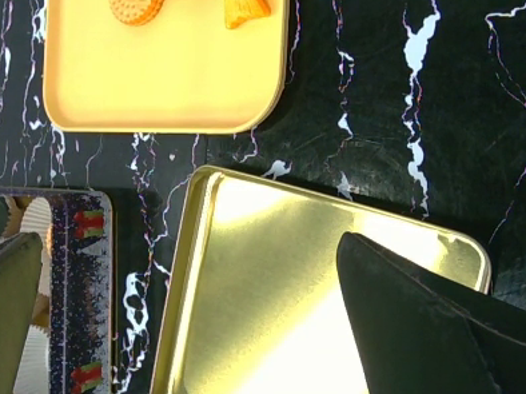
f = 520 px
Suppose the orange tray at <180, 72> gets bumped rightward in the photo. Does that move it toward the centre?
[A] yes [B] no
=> A
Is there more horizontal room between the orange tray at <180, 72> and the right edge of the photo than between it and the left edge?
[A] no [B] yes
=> B
